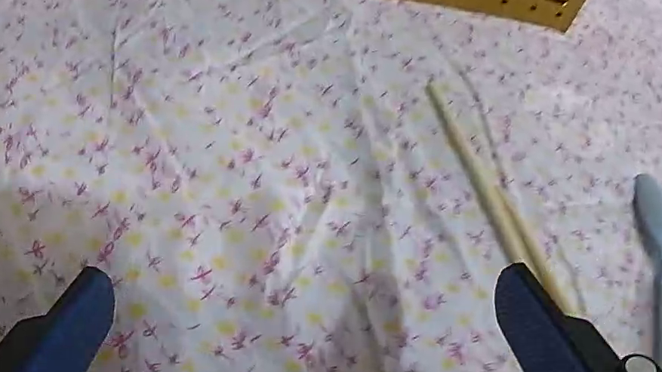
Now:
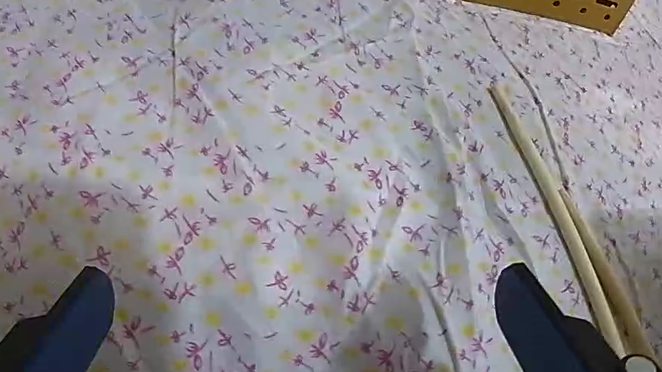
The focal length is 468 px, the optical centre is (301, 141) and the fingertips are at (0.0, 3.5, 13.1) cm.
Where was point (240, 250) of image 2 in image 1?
[166, 244]
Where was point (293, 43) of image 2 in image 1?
[228, 45]
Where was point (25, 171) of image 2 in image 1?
out of view
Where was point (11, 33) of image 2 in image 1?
out of view
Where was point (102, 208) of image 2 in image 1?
[38, 205]
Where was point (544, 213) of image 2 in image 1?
[478, 210]
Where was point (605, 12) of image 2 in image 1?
[557, 9]
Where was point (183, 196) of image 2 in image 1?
[115, 194]
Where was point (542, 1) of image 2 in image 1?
[488, 0]
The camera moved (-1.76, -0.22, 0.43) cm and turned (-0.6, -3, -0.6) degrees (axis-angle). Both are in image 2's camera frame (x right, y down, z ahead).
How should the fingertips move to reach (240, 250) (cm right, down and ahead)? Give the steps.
Same point in image 1: (166, 244)
Lens distortion: too large to triangulate
Depth ~ 14.1 cm
Right of the camera = (x - centre x) * depth / focal length = (240 - 301) * 14.1 / 468 = -1.8 cm
Down from the camera = (y - centre y) * depth / focal length = (250 - 141) * 14.1 / 468 = 3.3 cm
Offset = (right, down, depth) - fingertips = (-1.8, 3.3, 14.1) - (0.0, 3.5, 13.1) = (-1.8, -0.2, 1.0) cm
Is that point where the fingertips would close? maybe
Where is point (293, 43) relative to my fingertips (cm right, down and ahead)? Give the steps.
Same point in image 1: (228, 45)
Lens distortion: small
With the camera's turn undone = (228, 45) rotated by (0.6, 3, 0.6) degrees = (254, 40)
Parallax in x = 254 - 293 = -39 px
Pixels from centre = 254 - 301 = -47 px
Depth = (focal length * move right - pixels from centre * move ahead) / parallax = (468 * (-1.76) - (-47) * 0.43) / (-39) = (-823.68 - (-20.21)) / (-39) = -803.47 / (-39) = 20.6 cm
Right of the camera = (x - centre x) * depth / focal length = (293 - 301) * 20.6 / 468 = -0.4 cm
Down from the camera = (y - centre y) * depth / focal length = (43 - 141) * 20.6 / 468 = -4.3 cm
Offset = (right, down, depth) - fingertips = (-0.4, -4.3, 20.6) - (0.0, 3.5, 13.1) = (-0.4, -7.8, 7.5) cm
Is that point where the fingertips would close? no
